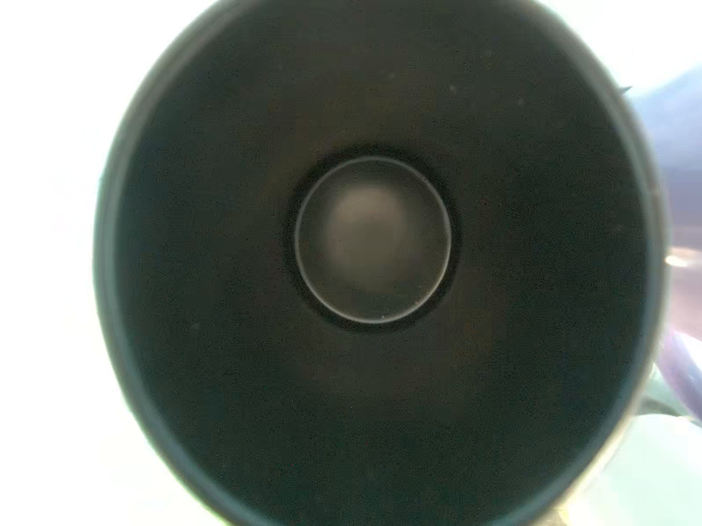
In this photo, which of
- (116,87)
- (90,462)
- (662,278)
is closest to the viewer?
(662,278)

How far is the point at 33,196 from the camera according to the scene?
16.3 cm

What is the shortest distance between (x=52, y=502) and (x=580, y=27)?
15.22 inches

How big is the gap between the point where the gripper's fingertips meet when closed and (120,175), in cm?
8.7

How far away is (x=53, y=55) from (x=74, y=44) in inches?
0.46

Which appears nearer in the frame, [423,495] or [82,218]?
[423,495]

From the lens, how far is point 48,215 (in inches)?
6.49

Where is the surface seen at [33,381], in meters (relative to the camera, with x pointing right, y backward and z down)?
(-0.185, -0.186, 0.064)

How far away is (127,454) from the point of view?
0.624 feet

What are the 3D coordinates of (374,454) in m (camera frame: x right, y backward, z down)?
(0.006, -0.073, 0.043)

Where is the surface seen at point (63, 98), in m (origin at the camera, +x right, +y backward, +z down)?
(-0.144, -0.152, -0.078)

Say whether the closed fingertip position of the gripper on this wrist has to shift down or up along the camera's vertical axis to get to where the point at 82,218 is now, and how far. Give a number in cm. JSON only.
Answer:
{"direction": "up", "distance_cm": 6.8}

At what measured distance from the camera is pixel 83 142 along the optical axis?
0.155 meters

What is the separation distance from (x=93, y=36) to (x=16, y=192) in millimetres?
88

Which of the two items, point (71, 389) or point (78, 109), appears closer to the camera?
point (78, 109)

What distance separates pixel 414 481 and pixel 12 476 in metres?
0.275

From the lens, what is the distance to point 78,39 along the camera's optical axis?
0.146 metres

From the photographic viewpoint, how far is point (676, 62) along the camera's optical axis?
0.410 ft

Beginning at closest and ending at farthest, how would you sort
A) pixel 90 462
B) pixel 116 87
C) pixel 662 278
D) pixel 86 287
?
pixel 662 278
pixel 116 87
pixel 86 287
pixel 90 462

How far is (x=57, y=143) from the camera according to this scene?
157 mm

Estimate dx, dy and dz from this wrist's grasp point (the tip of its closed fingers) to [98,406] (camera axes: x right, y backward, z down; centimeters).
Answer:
(-15.3, -8.8, 3.3)

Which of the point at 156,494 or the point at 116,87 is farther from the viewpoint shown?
the point at 156,494

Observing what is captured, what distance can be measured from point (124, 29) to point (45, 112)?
5.8cm

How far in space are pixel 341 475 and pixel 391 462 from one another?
0.47 inches

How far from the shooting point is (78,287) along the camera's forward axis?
0.563 ft

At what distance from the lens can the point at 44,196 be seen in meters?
0.163

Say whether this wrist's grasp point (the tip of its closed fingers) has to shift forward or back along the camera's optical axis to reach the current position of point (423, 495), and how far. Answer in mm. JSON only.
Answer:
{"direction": "back", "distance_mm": 37}
